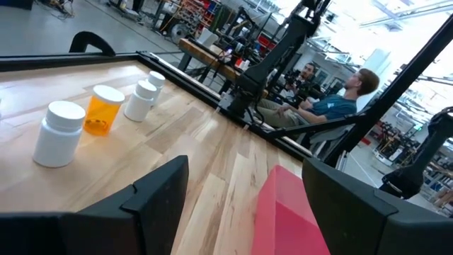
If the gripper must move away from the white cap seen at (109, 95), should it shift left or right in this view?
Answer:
Right.
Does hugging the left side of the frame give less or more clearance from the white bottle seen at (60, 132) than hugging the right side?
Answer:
Less.
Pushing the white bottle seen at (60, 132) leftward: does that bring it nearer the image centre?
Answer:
No.
